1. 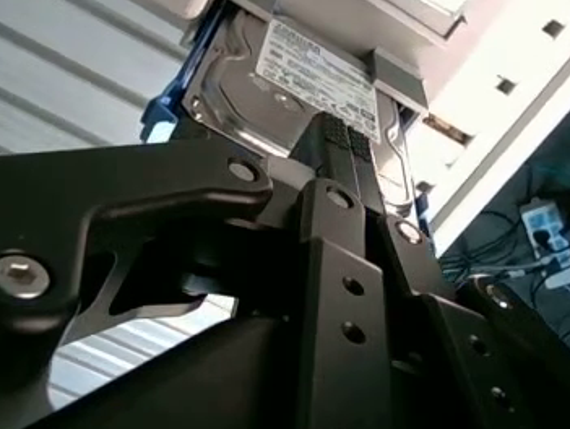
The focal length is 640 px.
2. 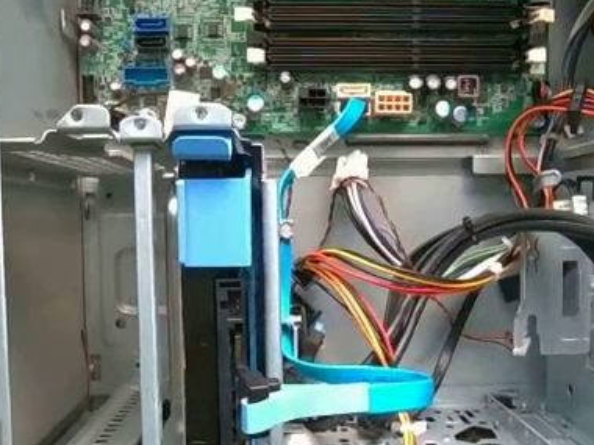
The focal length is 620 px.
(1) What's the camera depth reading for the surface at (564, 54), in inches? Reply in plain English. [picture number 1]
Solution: It's roughly 13.8 inches from the lens.
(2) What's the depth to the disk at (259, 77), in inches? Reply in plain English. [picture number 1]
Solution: The disk at (259, 77) sits about 10.2 inches away.
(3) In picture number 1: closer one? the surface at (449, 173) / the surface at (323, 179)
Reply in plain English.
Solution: Going with the surface at (323, 179).
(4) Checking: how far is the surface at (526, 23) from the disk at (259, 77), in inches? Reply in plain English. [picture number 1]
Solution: ~6.8 inches
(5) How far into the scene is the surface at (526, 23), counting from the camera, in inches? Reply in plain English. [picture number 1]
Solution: Somewhere near 13.6 inches.
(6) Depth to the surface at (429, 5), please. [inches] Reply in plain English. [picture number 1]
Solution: Roughly 12.9 inches.
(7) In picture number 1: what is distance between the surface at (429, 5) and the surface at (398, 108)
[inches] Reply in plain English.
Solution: Just about 2.1 inches.
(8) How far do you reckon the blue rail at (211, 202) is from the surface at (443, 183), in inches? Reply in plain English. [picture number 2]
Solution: About 7.6 inches.
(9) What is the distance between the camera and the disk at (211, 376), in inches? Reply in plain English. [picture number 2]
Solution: The disk at (211, 376) sits about 7.6 inches away.
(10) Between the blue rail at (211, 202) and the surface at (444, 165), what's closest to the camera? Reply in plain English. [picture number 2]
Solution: The blue rail at (211, 202), I think.
